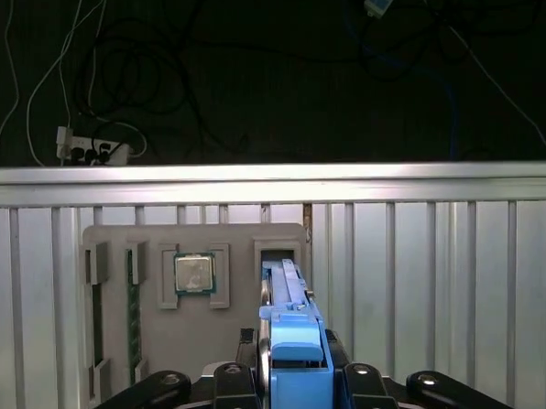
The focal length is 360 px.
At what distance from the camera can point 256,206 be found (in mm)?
346

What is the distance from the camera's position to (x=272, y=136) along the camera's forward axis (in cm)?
117.7

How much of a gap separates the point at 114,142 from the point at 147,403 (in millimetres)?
1196

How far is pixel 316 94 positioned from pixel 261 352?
1.13 m

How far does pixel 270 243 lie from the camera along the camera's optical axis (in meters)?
0.32

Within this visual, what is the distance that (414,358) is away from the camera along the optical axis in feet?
1.16

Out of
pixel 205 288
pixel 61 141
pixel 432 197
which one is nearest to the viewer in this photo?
pixel 205 288

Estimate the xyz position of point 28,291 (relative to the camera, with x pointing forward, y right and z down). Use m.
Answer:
(0.341, -0.234, 0.084)

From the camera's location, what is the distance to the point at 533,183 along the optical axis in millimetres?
352

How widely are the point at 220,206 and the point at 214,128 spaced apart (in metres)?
0.87

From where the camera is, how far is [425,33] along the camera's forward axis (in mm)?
1182

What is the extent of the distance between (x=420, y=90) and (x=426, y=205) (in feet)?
3.22

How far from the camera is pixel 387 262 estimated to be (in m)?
0.35

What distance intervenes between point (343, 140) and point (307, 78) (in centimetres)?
23.3

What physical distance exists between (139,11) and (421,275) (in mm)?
1211

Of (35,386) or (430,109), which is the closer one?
(35,386)

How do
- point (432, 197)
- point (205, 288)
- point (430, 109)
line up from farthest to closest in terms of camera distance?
1. point (430, 109)
2. point (432, 197)
3. point (205, 288)

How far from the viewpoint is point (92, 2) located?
115.8cm

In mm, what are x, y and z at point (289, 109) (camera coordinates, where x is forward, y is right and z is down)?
(1177, 52, -309)

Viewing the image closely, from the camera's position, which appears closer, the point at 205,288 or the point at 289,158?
the point at 205,288

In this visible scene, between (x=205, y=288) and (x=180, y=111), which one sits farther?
(x=180, y=111)

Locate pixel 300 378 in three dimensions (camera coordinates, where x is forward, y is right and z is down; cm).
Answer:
(11.7, 0.9, 5.6)

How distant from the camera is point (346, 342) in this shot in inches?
13.87
